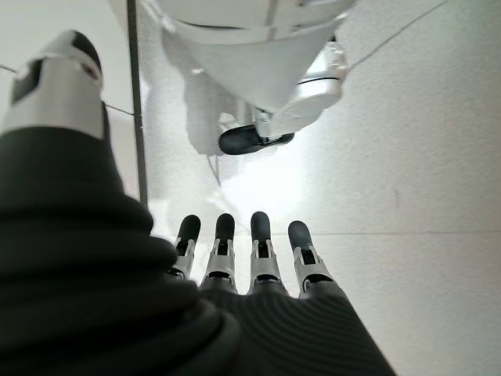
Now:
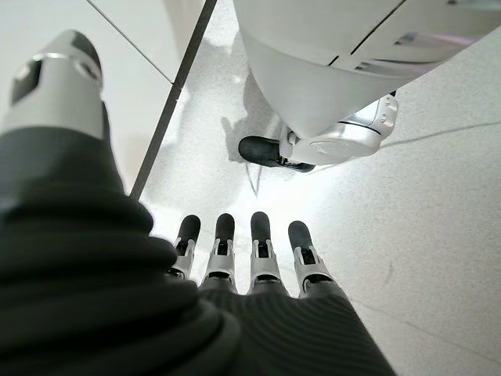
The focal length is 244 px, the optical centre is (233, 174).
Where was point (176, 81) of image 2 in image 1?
[135, 111]
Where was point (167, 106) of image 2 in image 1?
[137, 137]
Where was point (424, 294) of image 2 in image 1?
[433, 201]
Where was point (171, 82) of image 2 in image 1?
[131, 114]
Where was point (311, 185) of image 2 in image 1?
[298, 150]
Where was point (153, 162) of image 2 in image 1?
[146, 195]
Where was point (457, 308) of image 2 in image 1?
[465, 201]
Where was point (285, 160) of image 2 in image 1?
[266, 139]
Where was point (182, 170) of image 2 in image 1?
[176, 190]
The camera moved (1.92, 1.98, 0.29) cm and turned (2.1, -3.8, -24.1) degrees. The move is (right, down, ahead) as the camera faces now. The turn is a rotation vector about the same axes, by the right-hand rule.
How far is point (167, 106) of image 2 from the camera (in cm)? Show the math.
In image 1: (137, 137)
Lens distortion: small
With the camera's turn undone = (137, 137) rotated by (-2.1, 3.8, 24.1) degrees = (176, 115)
Shift in x = 176 − 167 = 9 px, too small to triangulate
Estimated depth ≈ 57.0 cm
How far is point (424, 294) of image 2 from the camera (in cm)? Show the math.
In image 1: (433, 201)
Lens distortion: too large to triangulate
Estimated depth ≈ 67.2 cm
